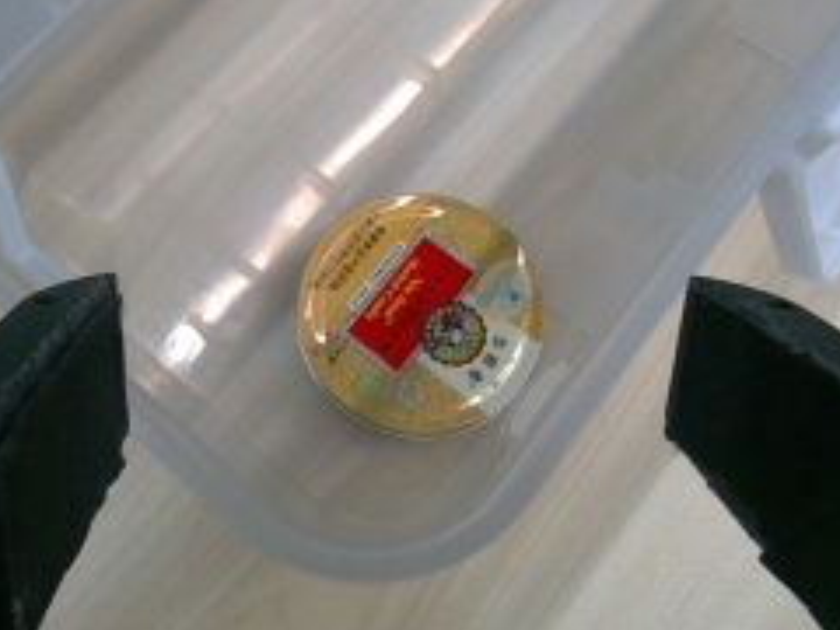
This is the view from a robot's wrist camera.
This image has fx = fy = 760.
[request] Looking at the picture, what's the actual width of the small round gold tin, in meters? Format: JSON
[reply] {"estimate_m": 0.068}
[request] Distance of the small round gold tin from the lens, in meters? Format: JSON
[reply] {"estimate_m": 0.215}
